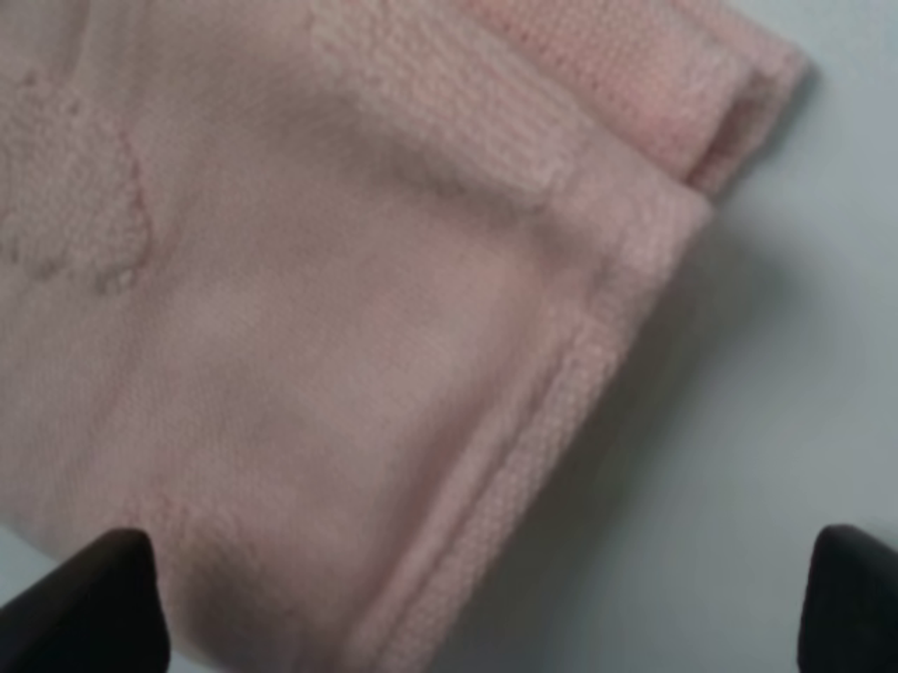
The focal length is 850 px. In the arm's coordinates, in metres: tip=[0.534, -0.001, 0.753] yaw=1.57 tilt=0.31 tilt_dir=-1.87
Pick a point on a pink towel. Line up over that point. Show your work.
Pink towel: at (323, 323)
Spot straight below the gripper: (469, 552)
Offset right in the image ~ -0.023 m
Offset up in the image ~ 0.030 m
Image right, in the arm's axes = (cos(yaw), sin(yaw)) = (cos(1.57), sin(1.57)) = (0.001, 1.000)
Image up, in the arm's axes = (-sin(yaw), cos(yaw)) = (-1.000, 0.001)
Move = offset right * image right + offset up * image up = -0.023 * (0.001, 1.000) + 0.030 * (-1.000, 0.001) = (-0.030, -0.023) m
New position = tip + move = (0.534, -0.001) + (-0.030, -0.023) = (0.504, -0.024) m
Distance to move = sqrt((-0.030)**2 + (-0.023)**2) = 0.038 m
Lined up to begin with (within 0.02 m)? 0.038 >= 0.02, so no
